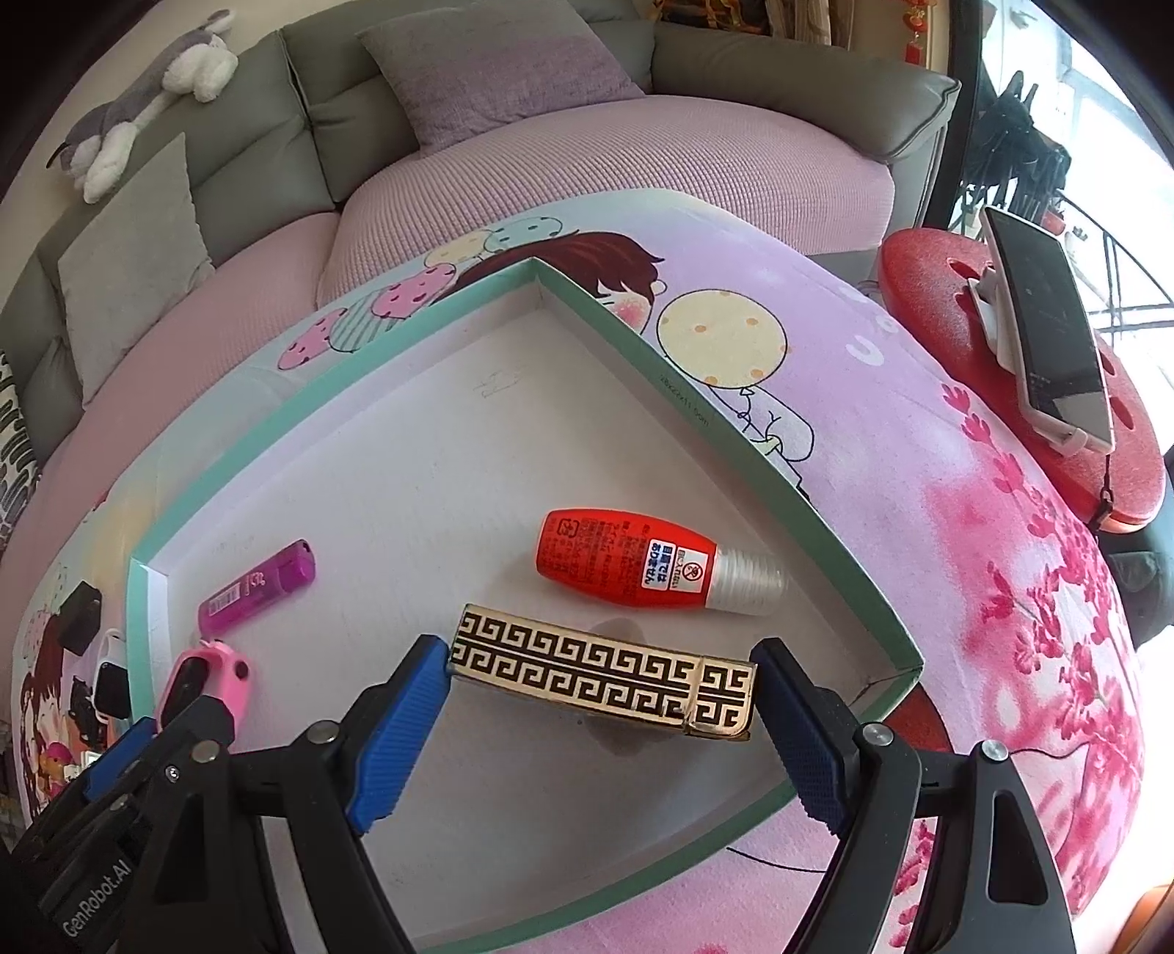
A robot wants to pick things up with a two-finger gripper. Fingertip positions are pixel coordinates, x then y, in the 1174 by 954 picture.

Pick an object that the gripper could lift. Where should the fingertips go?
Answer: [[650, 649], [669, 503]]

